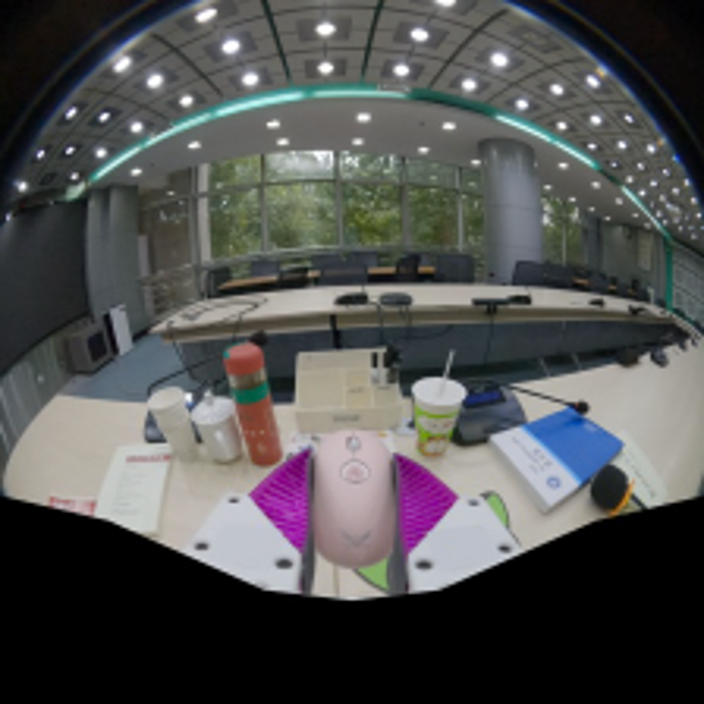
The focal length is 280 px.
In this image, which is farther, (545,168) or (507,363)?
(545,168)

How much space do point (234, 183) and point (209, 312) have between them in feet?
12.780

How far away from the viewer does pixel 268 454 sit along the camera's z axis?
45.3 centimetres

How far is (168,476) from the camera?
0.400 meters

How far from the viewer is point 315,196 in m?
4.584

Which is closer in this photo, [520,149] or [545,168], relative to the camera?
[520,149]

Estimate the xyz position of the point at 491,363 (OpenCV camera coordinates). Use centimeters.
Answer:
(125.1, 10.6, 224.9)

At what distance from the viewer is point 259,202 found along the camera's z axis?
439.0 cm

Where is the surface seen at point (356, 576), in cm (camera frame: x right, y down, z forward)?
(0.5, 28.4, 25.7)

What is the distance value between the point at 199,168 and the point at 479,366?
222.58 inches

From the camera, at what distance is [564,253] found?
5504 millimetres

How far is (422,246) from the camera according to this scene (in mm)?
5273

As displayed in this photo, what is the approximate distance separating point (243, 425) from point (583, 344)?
3322 millimetres

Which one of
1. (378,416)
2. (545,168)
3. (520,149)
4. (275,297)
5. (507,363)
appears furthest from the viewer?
(545,168)

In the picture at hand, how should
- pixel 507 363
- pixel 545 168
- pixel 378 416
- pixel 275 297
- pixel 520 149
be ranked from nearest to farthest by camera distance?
pixel 378 416, pixel 275 297, pixel 507 363, pixel 520 149, pixel 545 168

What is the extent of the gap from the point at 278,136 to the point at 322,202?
1.682 meters

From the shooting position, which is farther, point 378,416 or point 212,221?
point 212,221

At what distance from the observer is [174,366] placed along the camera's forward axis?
2.745 metres

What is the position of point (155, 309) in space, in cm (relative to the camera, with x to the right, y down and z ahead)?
(-405.2, -85.5, 454.0)

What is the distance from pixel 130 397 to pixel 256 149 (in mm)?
4198

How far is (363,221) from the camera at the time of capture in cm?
492.5

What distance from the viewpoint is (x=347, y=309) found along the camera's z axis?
61.79 inches

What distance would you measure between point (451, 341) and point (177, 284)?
197.57 inches
